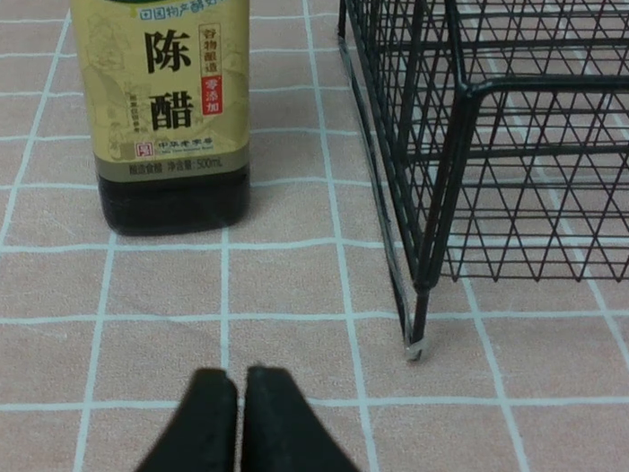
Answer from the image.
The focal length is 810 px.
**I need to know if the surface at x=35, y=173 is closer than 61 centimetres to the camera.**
Yes

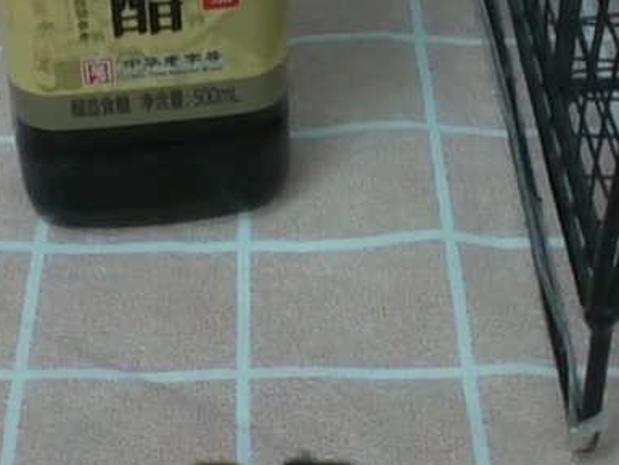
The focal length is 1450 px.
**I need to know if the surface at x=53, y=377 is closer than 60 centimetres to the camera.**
Yes

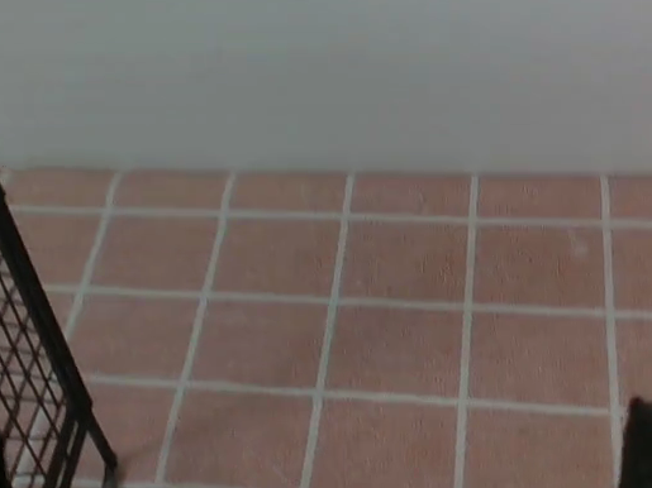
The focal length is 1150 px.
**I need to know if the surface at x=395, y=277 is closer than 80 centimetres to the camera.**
Yes

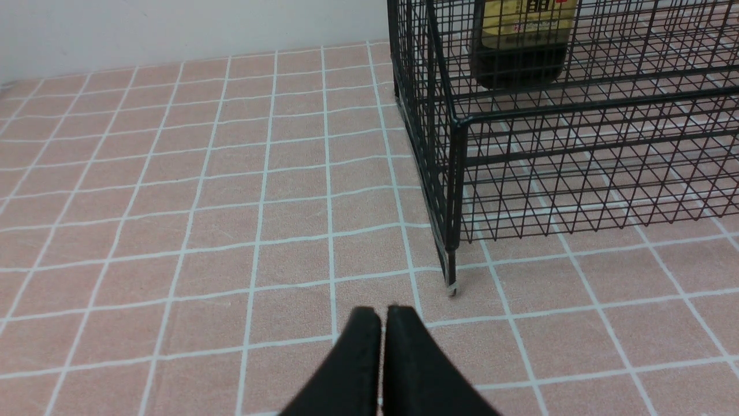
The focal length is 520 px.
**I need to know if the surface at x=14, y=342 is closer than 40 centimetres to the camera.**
Yes

